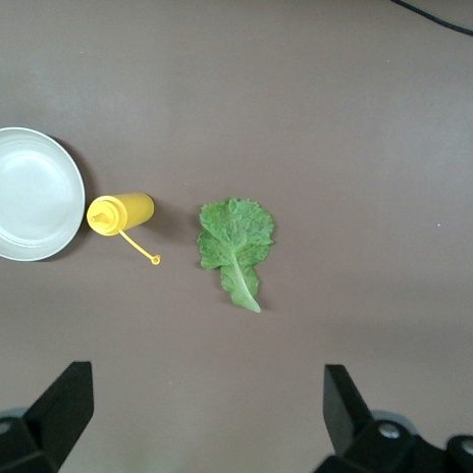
Q1. aligned with the lettuce leaf within 28 mm?
A1. yes

Q2. The lettuce leaf: how far in front of the fingers, along the direction the hand points? No need to be exact.
A2. 426 mm

